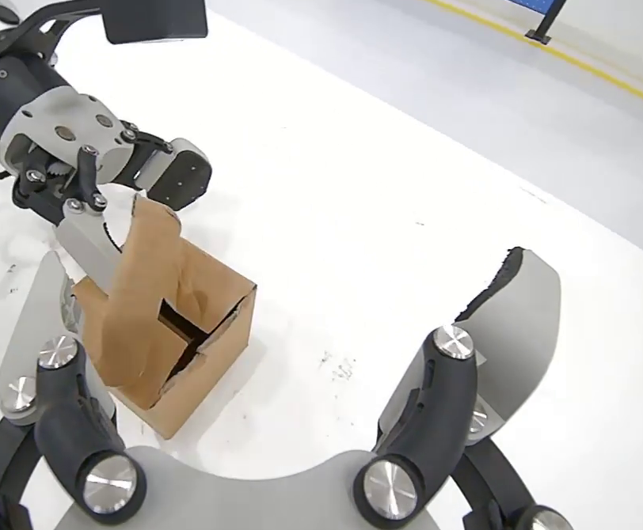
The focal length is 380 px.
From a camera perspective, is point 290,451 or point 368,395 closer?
point 290,451

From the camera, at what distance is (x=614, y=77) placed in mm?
2140

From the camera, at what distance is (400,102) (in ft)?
5.417

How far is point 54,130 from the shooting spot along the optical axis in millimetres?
191

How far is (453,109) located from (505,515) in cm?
182.1

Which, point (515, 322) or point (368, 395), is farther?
point (368, 395)

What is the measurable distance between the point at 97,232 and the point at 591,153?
2008 millimetres

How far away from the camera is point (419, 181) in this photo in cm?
40.7

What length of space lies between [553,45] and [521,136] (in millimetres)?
1041

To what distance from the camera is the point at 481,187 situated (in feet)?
1.381

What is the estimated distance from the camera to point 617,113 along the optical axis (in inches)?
76.21

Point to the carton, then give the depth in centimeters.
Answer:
[211, 335], 20.4 centimeters

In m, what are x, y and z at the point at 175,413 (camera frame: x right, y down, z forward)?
(-0.088, 0.089, 0.216)

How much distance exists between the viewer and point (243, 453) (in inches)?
9.42

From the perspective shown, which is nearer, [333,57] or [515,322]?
[515,322]

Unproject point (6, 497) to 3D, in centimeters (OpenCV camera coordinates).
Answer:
(-6.6, 4.9, 7.1)

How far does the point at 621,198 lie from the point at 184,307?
6.055 feet

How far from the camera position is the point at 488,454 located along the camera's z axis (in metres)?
0.092
